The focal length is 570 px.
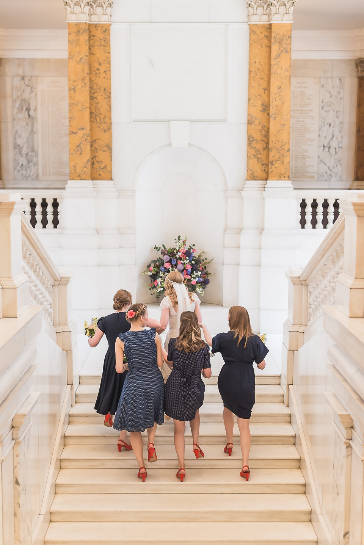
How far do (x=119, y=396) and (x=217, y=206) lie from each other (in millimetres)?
4633

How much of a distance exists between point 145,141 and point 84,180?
1118mm

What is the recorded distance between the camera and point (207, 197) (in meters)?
9.57

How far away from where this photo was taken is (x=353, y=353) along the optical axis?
3.60m

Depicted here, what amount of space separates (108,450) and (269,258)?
166 inches

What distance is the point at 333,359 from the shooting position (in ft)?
13.3

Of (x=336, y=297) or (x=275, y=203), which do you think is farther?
(x=275, y=203)

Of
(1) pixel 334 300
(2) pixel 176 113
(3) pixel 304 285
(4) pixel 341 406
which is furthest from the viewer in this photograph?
(2) pixel 176 113

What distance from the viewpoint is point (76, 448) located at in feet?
19.0

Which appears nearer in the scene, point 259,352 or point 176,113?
point 259,352

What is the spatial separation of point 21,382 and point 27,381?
12.8 inches

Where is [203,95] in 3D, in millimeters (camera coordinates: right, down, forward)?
(322, -2709, 8648)

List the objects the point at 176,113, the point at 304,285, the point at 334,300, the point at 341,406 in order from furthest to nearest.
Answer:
1. the point at 176,113
2. the point at 304,285
3. the point at 334,300
4. the point at 341,406

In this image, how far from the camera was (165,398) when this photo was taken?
5.17m

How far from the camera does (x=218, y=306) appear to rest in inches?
373

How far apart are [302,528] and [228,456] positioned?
94cm

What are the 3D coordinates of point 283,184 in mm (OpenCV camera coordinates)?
(1551, -1359, 8688)

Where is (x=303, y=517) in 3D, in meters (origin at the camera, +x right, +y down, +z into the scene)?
(1.10, 2.22, 5.12)

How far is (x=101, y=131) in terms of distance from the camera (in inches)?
346

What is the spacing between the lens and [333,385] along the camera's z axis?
13.9 ft

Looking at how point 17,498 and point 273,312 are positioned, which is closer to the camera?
point 17,498

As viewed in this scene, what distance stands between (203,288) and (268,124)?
2.93 metres

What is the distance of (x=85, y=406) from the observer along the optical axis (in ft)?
20.6
